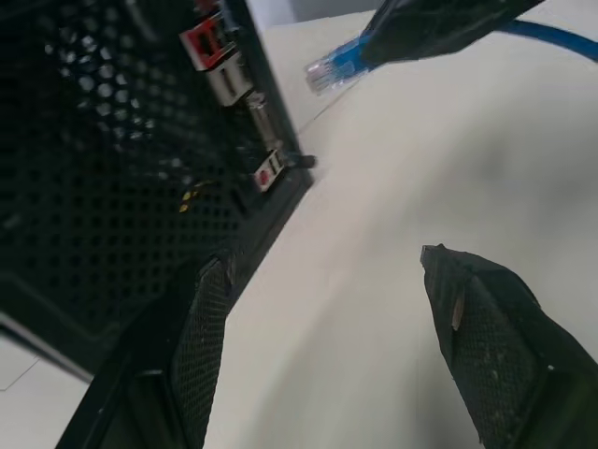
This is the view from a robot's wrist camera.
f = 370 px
distance camera point (544,340) -> 6 centimeters
Is the separation between point (177,134) and the camera under 9 centimeters? -> No
Which of point (176,256) and point (22,369) is at the front, depth-wise? -> Point (176,256)
How far away does point (248,241) sit from the point where this was shot? -> 22 centimeters
Between point (124,154) and point (44,167), which is further from where the shot was taken? -> Point (124,154)
